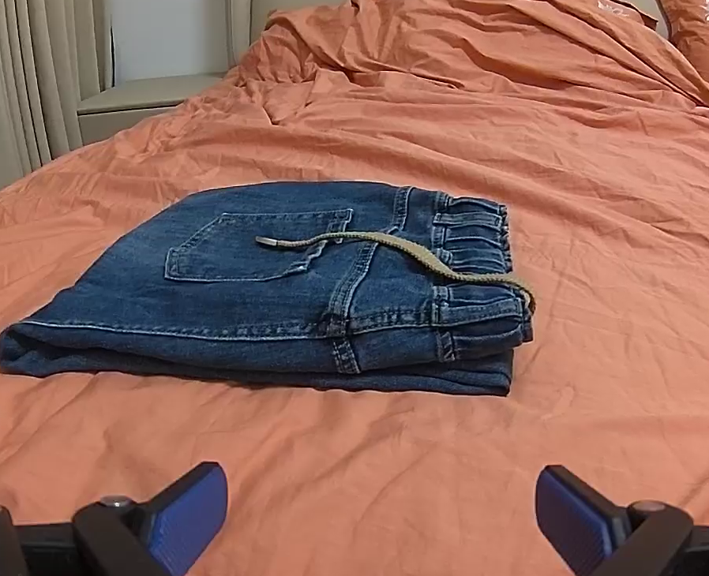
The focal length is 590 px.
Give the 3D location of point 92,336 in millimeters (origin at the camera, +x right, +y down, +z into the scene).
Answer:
(-172, 29, 357)

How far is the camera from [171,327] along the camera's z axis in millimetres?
368

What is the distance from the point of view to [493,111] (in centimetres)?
86.8

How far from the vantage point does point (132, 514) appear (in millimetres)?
92

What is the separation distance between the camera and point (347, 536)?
0.839ft

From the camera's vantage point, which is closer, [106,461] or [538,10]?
[106,461]

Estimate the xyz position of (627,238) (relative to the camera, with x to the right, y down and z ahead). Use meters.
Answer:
(0.263, -0.051, 0.526)

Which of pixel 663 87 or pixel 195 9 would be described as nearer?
pixel 663 87

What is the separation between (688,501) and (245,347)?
26.9 cm

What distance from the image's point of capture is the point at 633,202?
0.590 meters

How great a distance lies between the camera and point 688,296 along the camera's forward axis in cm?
43.7

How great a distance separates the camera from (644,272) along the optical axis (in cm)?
47.3

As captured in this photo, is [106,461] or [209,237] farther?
[209,237]

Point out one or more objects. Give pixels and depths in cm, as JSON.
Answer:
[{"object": "jeans", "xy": [281, 287], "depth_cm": 37.9}]

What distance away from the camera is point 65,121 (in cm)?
141.1

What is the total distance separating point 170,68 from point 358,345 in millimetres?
1663

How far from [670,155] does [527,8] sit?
20.44 inches

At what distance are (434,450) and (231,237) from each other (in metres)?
0.270
